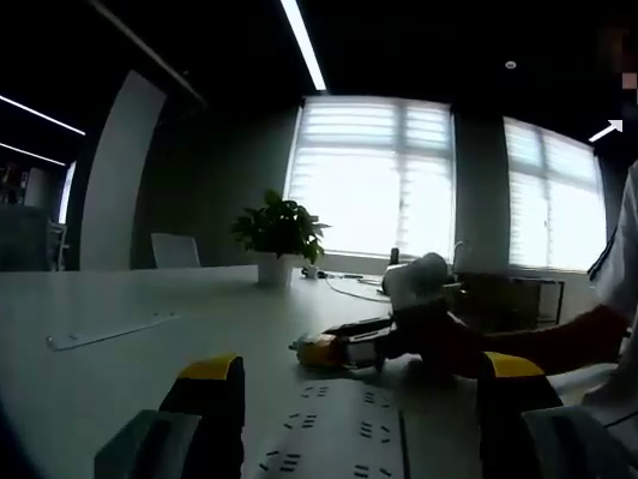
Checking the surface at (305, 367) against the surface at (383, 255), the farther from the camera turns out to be the surface at (383, 255).
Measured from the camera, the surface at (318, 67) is 1.93 metres away.
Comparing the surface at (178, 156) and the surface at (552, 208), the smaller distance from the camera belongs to the surface at (552, 208).
